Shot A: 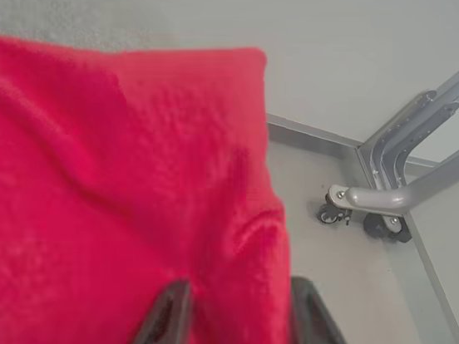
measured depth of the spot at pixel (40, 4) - 21.2 cm.
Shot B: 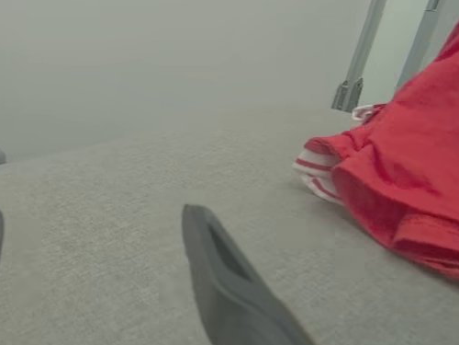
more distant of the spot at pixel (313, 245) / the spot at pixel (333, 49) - The spot at pixel (333, 49).
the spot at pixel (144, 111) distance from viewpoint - 77.7 cm.
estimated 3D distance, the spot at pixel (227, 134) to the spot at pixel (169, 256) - 22.6 cm.
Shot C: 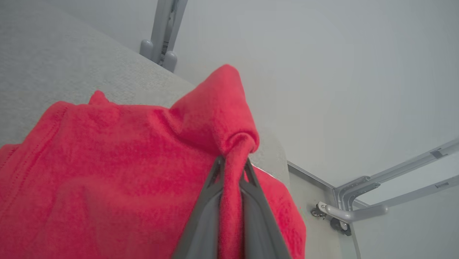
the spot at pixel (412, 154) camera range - 64.2 cm.
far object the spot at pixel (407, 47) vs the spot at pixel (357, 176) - The spot at pixel (357, 176).
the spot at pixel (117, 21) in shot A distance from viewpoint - 24.4 cm.
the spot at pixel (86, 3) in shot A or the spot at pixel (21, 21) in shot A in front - The spot at pixel (21, 21) in shot A.
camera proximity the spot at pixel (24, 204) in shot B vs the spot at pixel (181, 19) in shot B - The spot at pixel (24, 204) in shot B.
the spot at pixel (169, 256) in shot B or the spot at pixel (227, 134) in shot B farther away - The spot at pixel (227, 134) in shot B.
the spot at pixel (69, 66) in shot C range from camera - 25.1 cm.
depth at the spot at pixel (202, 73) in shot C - 59.9 cm.
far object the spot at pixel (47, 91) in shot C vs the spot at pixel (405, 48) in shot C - The spot at pixel (405, 48) in shot C.
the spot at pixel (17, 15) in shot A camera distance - 19.7 cm.
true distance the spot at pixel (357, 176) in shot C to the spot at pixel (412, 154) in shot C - 20.8 cm.
